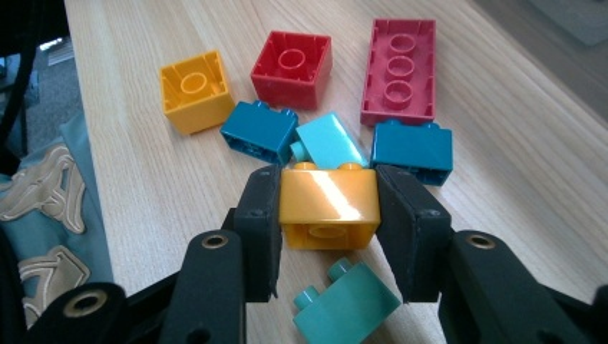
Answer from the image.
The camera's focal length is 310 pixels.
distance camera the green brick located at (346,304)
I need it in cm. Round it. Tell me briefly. Close to 10 centimeters.
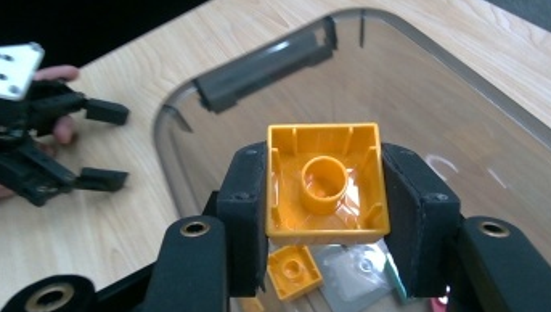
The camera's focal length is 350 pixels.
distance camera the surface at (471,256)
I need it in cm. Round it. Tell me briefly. Close to 6 centimeters.
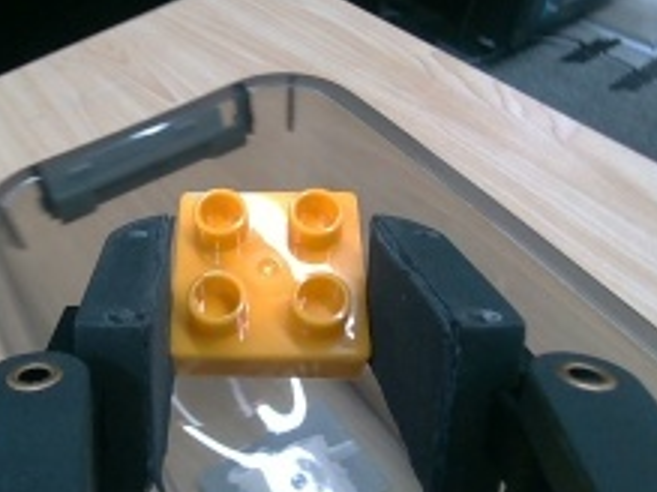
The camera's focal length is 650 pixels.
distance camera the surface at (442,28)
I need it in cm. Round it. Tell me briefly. Close to 153 centimeters.
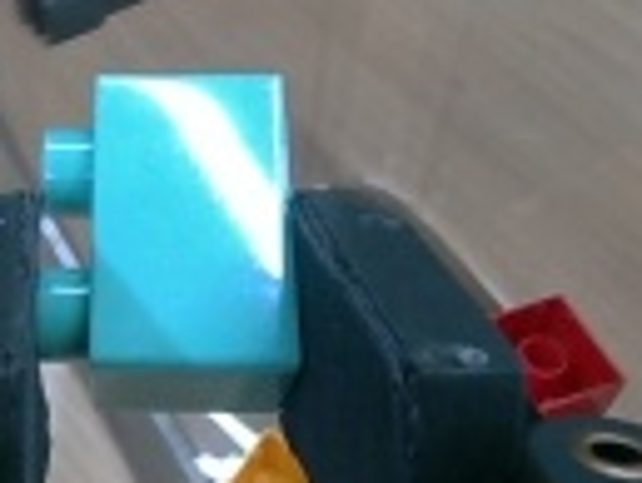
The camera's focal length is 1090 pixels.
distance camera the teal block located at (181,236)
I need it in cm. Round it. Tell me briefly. Close to 10 centimeters.
